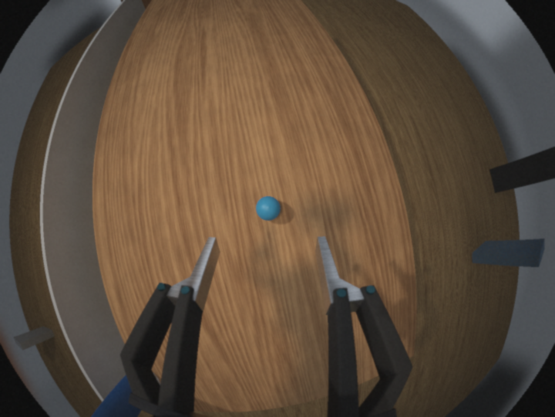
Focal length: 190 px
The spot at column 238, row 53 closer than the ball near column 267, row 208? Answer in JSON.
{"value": false}

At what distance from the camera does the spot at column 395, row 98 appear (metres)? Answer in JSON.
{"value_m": 1.366}

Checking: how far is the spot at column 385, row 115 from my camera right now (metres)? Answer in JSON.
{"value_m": 1.324}

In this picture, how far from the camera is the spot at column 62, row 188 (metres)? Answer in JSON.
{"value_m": 0.262}

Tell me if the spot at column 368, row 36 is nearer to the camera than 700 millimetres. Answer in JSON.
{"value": false}

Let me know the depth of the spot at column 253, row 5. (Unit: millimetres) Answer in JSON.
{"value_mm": 412}

